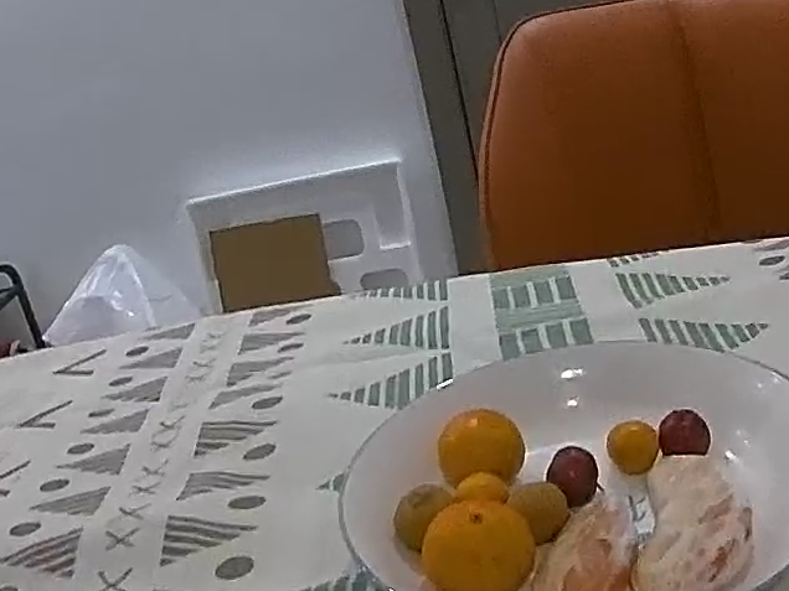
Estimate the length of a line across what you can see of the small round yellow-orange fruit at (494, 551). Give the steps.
Real size ≈ 4.4 cm
Edge pixels: (422, 551), (535, 551)
Size in the image = 535 - 422 = 113 px
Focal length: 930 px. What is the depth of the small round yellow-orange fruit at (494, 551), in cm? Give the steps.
Distance = focal length × real size / size in the image = 930 × 4.4 / 113 = 36.2 cm
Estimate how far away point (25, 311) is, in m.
2.108
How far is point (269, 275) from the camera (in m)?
1.933
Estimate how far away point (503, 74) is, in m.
0.823
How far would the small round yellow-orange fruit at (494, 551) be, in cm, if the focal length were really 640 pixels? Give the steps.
Distance = focal length × real size / size in the image = 640 × 4.4 / 113 = 24.9 cm
